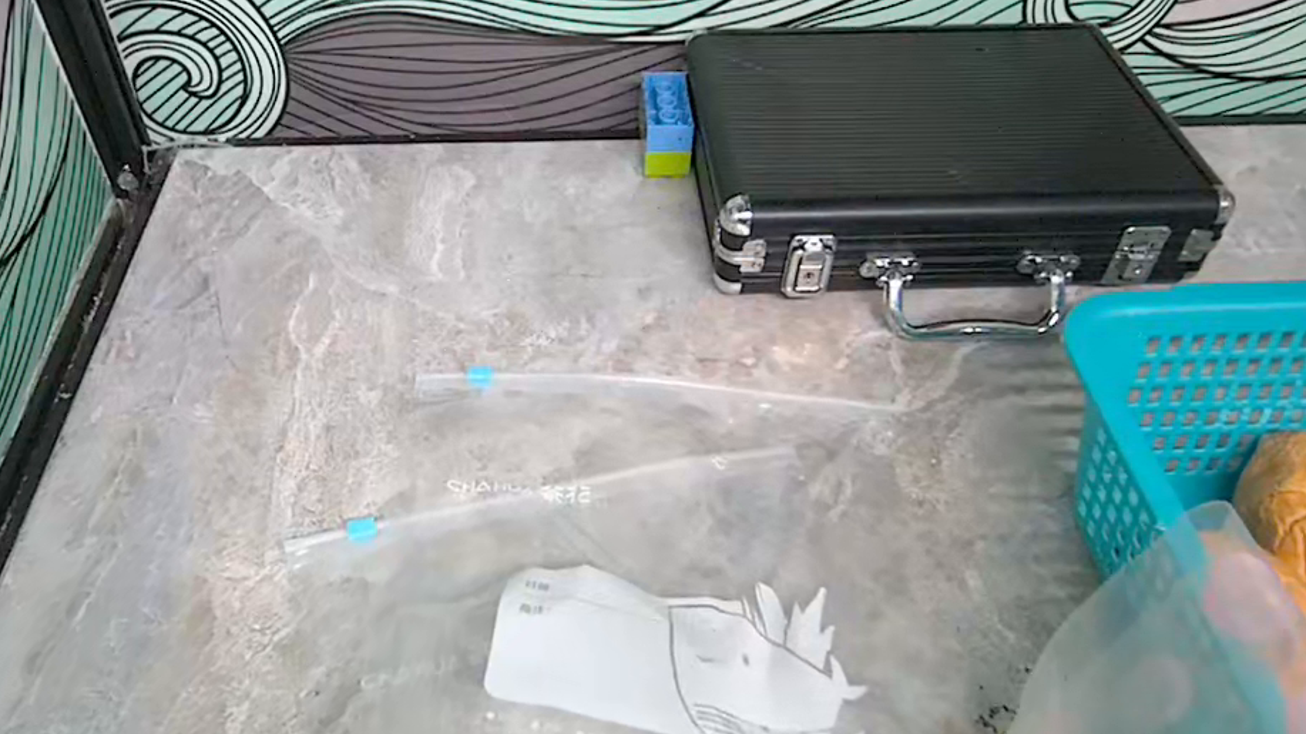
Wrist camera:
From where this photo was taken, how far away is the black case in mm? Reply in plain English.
586 millimetres from the camera.

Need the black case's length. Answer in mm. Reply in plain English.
close to 302 millimetres

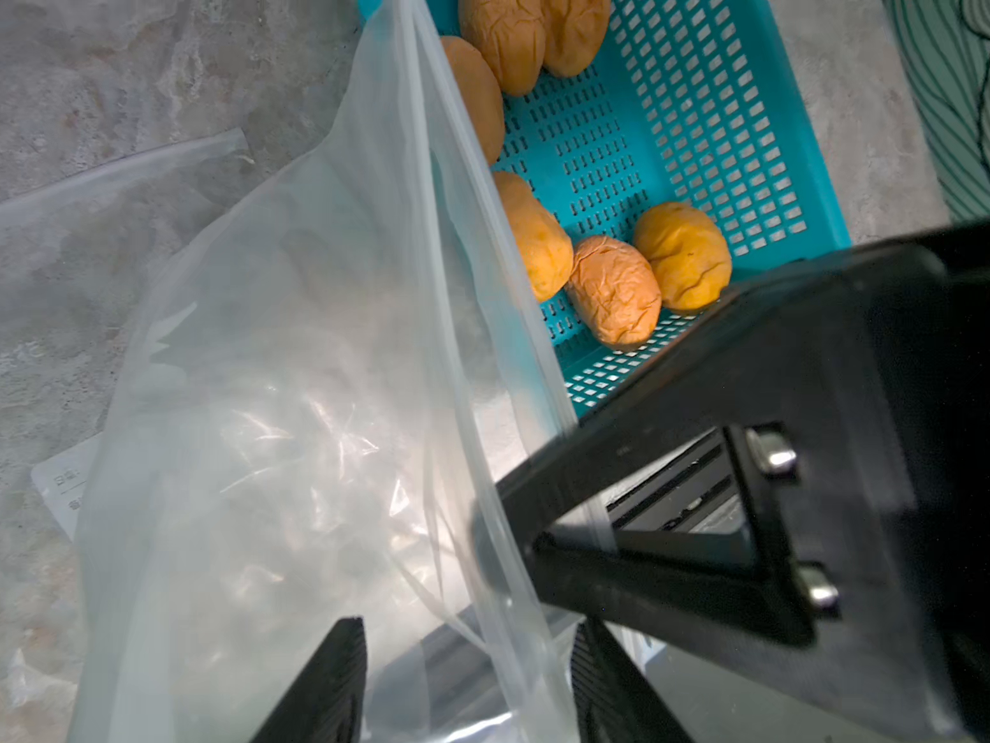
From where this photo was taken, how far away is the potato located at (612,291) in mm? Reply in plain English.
310 millimetres from the camera.

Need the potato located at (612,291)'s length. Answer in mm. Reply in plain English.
close to 84 millimetres

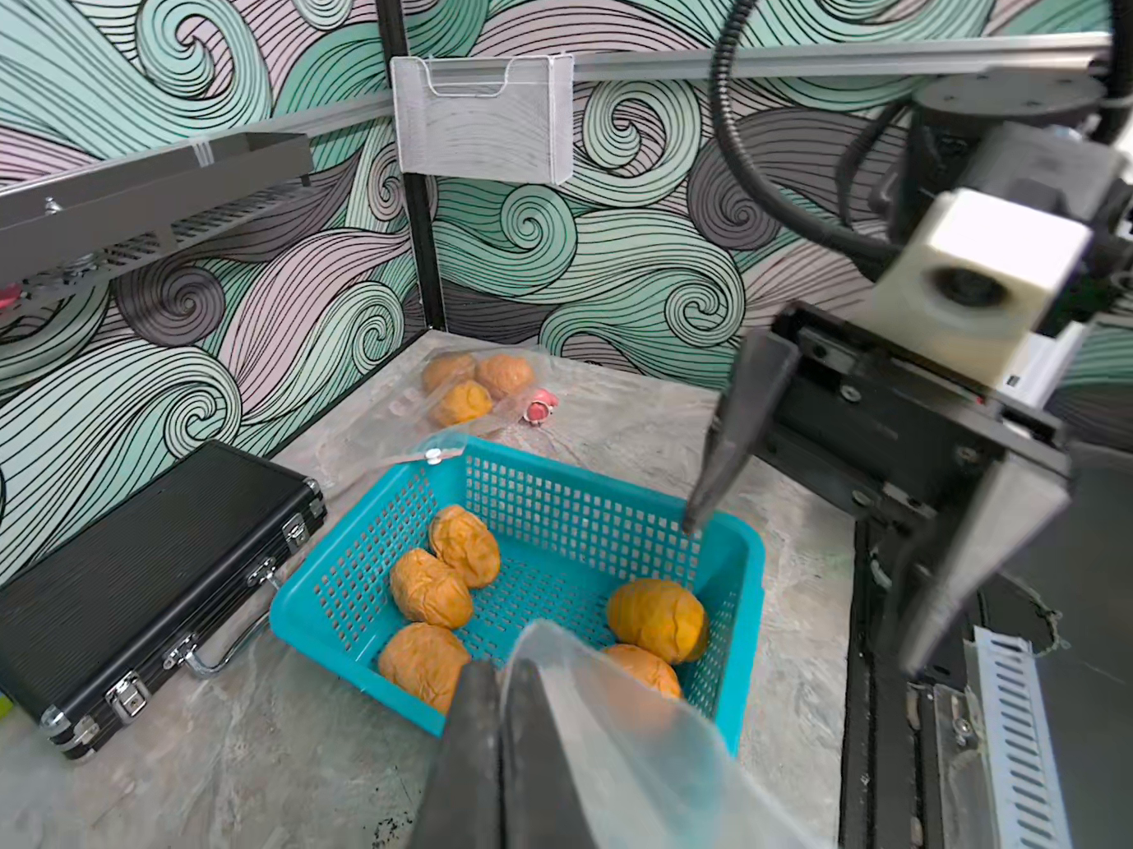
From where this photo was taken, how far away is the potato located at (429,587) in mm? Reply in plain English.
525 millimetres from the camera.

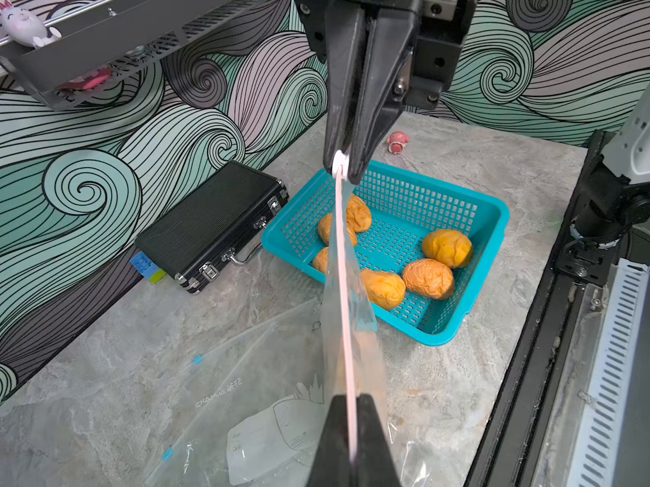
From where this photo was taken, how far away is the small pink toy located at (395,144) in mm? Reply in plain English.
711 millimetres from the camera.

